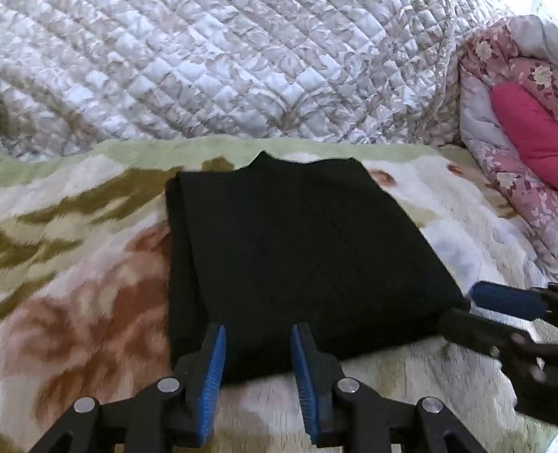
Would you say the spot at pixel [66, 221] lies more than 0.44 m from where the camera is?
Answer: No
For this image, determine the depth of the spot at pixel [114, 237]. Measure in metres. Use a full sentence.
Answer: Along the camera's viewing axis, the spot at pixel [114, 237] is 0.223 m out.
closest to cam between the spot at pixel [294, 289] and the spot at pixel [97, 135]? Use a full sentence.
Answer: Between the spot at pixel [294, 289] and the spot at pixel [97, 135], the one that comes first in depth is the spot at pixel [294, 289].
